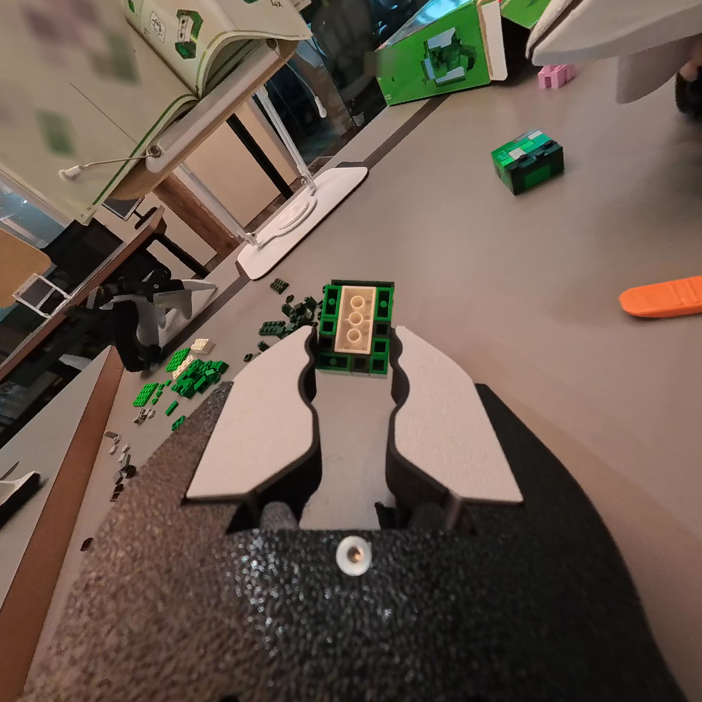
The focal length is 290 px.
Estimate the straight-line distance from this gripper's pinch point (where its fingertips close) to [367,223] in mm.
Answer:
225

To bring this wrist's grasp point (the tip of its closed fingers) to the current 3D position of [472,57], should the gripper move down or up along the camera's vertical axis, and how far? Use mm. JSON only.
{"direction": "up", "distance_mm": 332}

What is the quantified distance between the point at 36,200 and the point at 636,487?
4204mm

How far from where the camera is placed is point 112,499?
27.2 cm

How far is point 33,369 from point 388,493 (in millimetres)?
2146

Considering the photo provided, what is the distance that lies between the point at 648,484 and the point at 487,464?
0.251ft

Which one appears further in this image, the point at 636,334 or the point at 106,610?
the point at 636,334

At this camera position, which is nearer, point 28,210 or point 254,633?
point 254,633

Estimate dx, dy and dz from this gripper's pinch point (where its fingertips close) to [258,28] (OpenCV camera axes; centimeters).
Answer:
(-9.7, -32.7, 16.3)

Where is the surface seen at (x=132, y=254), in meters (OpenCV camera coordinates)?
(-1.054, -0.466, 1.419)

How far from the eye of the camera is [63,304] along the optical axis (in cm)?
142.1

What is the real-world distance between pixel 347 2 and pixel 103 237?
281.2cm

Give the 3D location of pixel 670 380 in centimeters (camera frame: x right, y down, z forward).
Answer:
(12.1, 1.1, 11.1)

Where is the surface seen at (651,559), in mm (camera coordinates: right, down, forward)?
(92, 64, 90)

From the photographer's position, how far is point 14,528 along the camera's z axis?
29.9 centimetres

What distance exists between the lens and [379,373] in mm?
128

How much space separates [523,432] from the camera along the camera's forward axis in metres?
0.08

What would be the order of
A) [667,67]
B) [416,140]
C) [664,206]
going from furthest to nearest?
[416,140]
[664,206]
[667,67]

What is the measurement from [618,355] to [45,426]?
701mm

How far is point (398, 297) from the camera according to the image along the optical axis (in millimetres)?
225

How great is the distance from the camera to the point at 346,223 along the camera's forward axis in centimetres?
35.4

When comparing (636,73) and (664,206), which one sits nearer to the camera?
(636,73)

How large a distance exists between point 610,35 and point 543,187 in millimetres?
104

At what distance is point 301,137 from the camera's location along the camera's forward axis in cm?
357.3

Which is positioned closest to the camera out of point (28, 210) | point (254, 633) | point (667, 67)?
point (254, 633)

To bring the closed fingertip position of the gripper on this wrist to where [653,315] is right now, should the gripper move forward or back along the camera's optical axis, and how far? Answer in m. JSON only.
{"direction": "back", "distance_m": 0.021}

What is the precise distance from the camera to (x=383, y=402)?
178 mm
